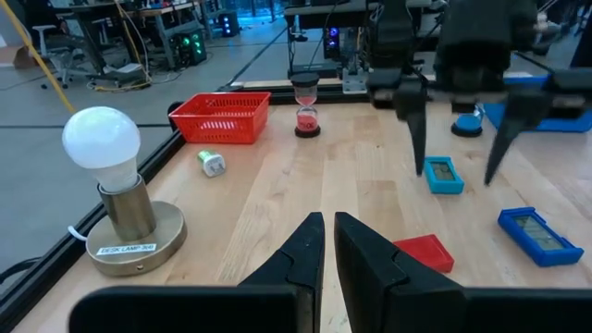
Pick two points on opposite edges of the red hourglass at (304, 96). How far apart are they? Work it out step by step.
Real size: about 10.5 cm
Endpoints: (304, 73), (306, 137)
Size in the image = sqrt((306 - 304)^2 + (137 - 73)^2) = 64 px
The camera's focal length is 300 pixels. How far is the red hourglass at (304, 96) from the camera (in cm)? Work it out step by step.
Distance = focal length * real size / size in the image = 300 * 10.5 / 64 = 49.2 cm
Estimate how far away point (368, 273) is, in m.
0.068
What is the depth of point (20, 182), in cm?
204.9
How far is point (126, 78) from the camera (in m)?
3.553
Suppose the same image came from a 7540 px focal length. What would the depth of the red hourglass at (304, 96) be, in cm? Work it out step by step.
Distance = focal length * real size / size in the image = 7540 * 10.5 / 64 = 1237.0 cm
